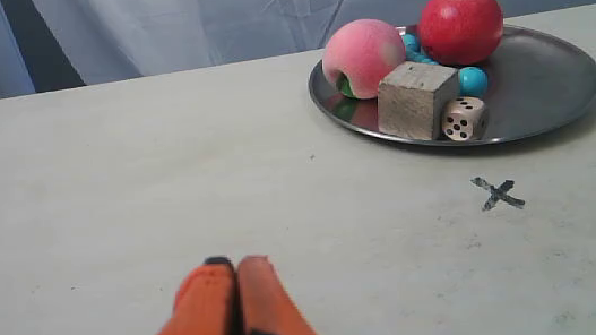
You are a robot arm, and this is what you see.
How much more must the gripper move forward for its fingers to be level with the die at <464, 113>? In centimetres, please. 33.5 centimetres.
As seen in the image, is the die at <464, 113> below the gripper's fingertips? No.
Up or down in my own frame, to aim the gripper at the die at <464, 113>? Down.
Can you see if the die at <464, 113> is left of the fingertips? No.
